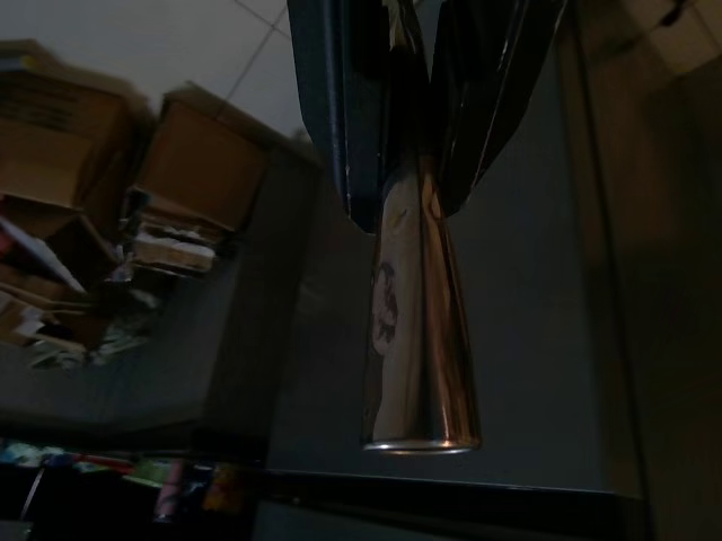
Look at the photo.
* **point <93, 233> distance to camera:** 955 millimetres
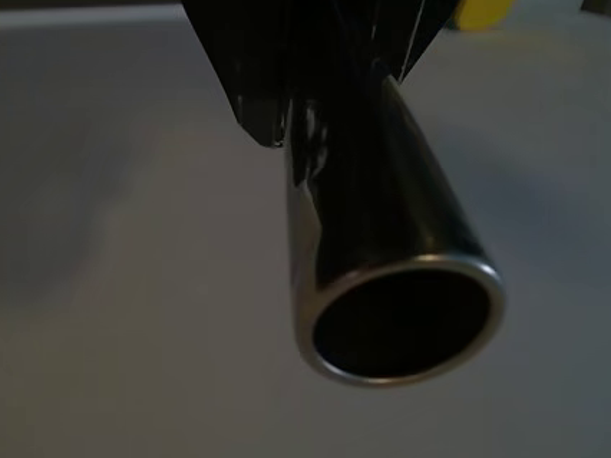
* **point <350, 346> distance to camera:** 70 millimetres
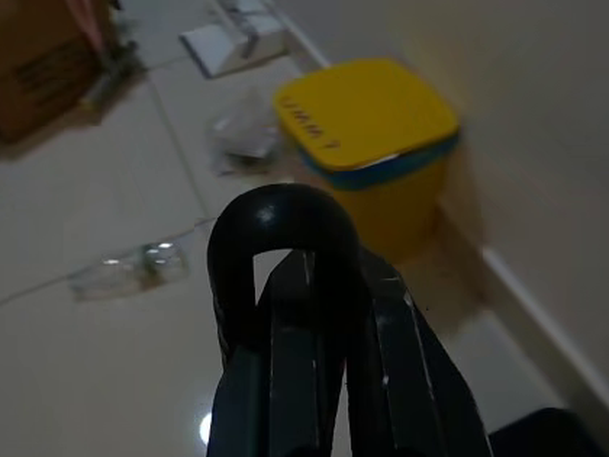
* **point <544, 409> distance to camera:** 788 millimetres
